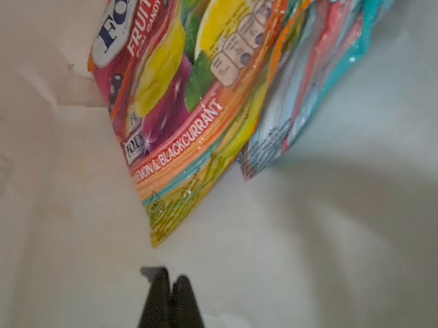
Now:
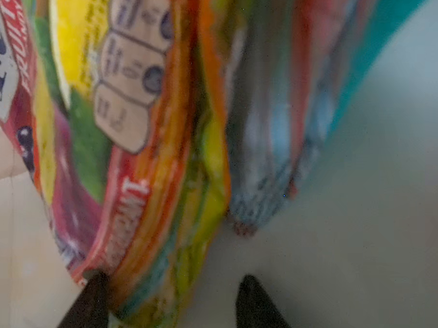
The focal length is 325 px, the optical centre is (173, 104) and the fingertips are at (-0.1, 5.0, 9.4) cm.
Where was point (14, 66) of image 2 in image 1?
[126, 34]
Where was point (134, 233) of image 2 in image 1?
[201, 132]
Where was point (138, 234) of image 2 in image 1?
[203, 133]
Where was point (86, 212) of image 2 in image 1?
[176, 117]
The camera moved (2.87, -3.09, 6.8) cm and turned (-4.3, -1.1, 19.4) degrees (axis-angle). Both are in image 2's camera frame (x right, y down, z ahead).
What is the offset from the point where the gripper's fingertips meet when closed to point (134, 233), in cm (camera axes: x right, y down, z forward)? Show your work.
Same point in image 1: (201, 132)
Lens distortion: small
With the camera's turn undone = (201, 132) rotated by (4.3, 1.1, -19.4) degrees = (211, 96)
Disparity in y = 96 - 233 = -137 px
Pixels from centre = 96 - 104 = -8 px
Depth = (focal length * move down - pixels from centre * move ahead) / disparity = (325 * (-3.09) - (-8) * 6.8) / (-137) = (-1004.25 - (-54.4)) / (-137) = -949.85 / (-137) = 6.9 cm
Right of the camera = (x - centre x) * depth / focal length = (134 - 173) * 6.9 / 325 = -0.8 cm
Down from the camera = (y - centre y) * depth / focal length = (233 - 104) * 6.9 / 325 = 2.7 cm
Offset = (right, down, depth) - fingertips = (-0.8, 2.7, 6.9) - (-0.1, 5.0, 9.4) = (-0.7, -2.3, -2.5) cm
If I closed now, would that point be between the fingertips? no
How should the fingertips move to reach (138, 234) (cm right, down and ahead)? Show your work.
Same point in image 1: (203, 133)
Lens distortion: small
With the camera's turn undone = (203, 133) rotated by (4.3, 1.1, -19.4) degrees = (213, 96)
Disparity in y = 96 - 234 = -138 px
Pixels from centre = 96 - 104 = -8 px
Depth = (focal length * move down - pixels from centre * move ahead) / disparity = (325 * (-3.09) - (-8) * 6.8) / (-138) = (-1004.25 - (-54.4)) / (-138) = -949.85 / (-138) = 6.9 cm
Right of the camera = (x - centre x) * depth / focal length = (138 - 173) * 6.9 / 325 = -0.7 cm
Down from the camera = (y - centre y) * depth / focal length = (234 - 104) * 6.9 / 325 = 2.8 cm
Offset = (right, down, depth) - fingertips = (-0.7, 2.8, 6.9) - (-0.1, 5.0, 9.4) = (-0.6, -2.2, -2.5) cm
If I closed now, would that point be between the fingertips? no
